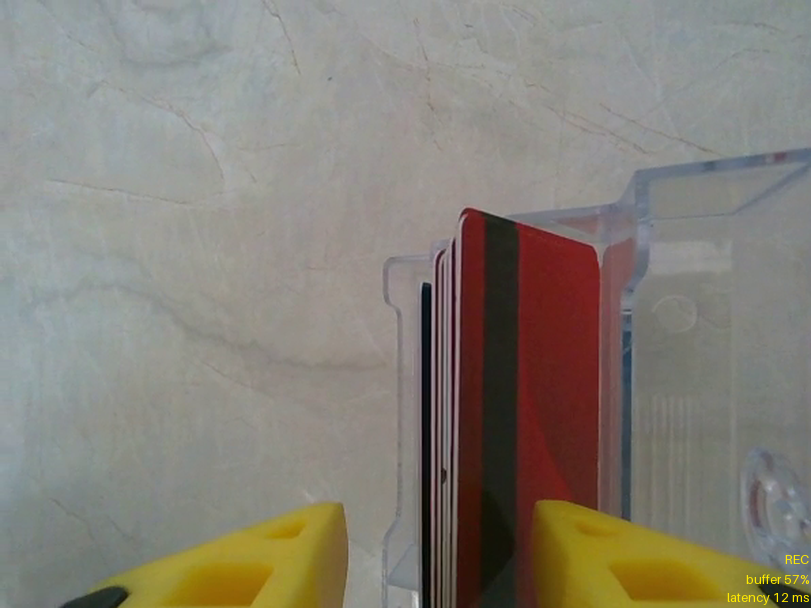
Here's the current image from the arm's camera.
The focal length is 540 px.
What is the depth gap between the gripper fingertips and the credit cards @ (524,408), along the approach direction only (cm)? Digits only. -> 1.2
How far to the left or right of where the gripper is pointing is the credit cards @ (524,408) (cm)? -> right by 1.6
